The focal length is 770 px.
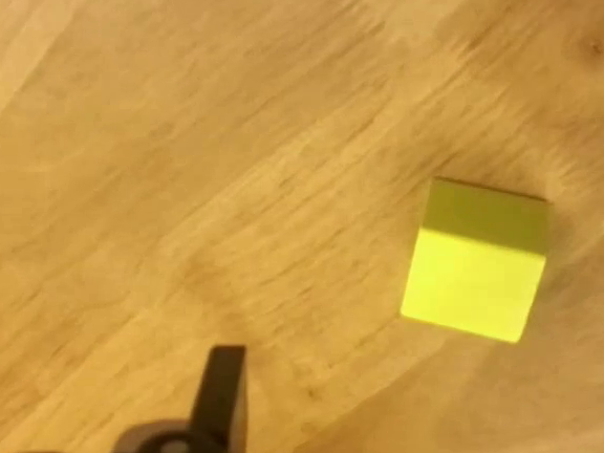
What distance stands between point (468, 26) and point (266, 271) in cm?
10.0

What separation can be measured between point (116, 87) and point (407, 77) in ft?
0.30

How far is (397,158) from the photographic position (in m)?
0.23

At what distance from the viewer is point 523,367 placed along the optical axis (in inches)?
9.90

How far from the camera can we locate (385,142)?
232 millimetres

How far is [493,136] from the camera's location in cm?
22.4

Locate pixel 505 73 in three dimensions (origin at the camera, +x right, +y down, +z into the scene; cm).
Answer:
(5.7, -4.2, 21.7)

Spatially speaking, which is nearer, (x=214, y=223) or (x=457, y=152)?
(x=457, y=152)

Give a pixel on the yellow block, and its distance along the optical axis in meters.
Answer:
(476, 264), 0.211 meters

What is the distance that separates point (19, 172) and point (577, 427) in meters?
0.21

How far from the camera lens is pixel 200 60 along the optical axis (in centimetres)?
23.5

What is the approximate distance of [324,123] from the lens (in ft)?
0.77

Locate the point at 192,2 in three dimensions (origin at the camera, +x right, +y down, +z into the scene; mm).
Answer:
(-32, -65, 229)

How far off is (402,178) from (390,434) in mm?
98

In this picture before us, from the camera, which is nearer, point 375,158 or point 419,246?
point 419,246

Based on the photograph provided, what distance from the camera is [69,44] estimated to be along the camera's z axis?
0.24 metres

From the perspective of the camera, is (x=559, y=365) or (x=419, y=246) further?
(x=559, y=365)

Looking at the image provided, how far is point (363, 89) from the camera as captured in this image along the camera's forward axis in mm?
228
